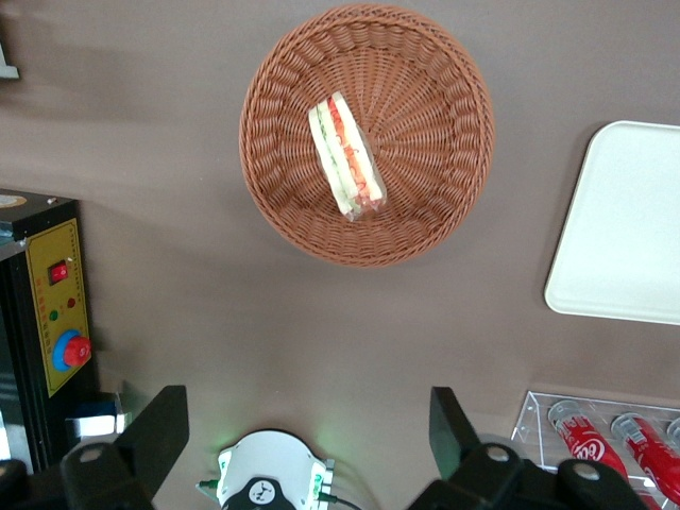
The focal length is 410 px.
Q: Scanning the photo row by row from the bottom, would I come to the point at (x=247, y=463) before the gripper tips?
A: Yes.
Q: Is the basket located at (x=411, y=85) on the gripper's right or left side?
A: Right.
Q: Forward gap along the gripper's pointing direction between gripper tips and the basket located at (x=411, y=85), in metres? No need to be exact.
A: 0.36 metres.
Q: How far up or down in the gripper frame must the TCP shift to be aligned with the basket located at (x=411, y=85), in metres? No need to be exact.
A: 0.20 metres up.
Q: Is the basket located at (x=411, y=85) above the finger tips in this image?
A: Yes.
